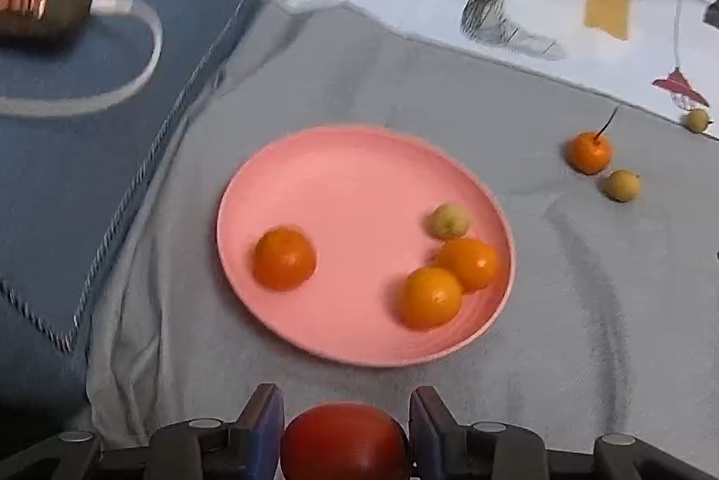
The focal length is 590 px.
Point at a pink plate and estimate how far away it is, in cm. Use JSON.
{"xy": [358, 170], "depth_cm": 45.1}
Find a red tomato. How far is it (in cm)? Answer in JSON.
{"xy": [346, 469], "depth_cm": 12.3}
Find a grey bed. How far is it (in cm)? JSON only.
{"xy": [605, 361], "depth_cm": 38.1}
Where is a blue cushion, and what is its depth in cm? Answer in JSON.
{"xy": [0, 170], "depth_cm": 24.5}
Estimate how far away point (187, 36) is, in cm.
42.3
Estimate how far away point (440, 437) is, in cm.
11.0
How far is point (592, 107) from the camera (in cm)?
56.9
